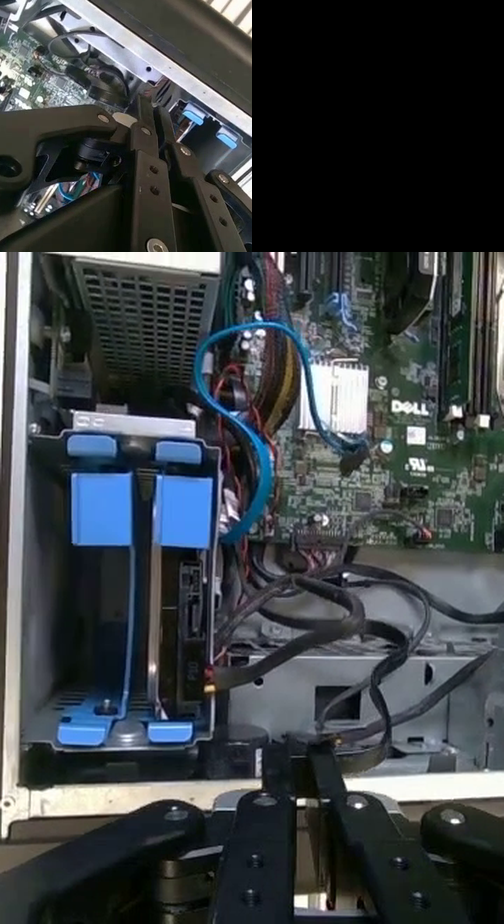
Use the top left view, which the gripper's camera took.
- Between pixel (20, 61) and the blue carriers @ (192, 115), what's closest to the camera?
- The blue carriers @ (192, 115)
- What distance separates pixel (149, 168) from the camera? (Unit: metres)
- About 0.094 metres
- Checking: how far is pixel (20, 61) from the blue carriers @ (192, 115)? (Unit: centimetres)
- About 25.8 centimetres
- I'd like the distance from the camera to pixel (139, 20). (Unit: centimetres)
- About 17.1 centimetres
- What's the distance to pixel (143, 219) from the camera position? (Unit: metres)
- About 0.072 metres
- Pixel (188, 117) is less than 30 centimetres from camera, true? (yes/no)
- Yes
